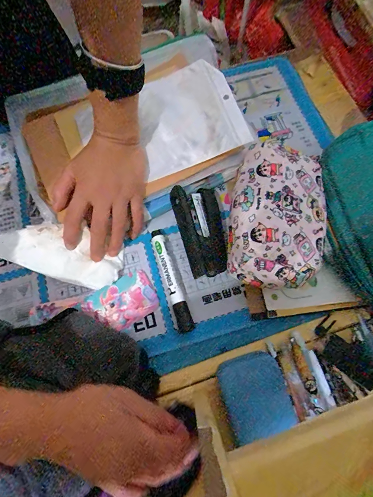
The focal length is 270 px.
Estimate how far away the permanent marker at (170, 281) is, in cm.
32.8
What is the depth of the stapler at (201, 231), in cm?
33.9
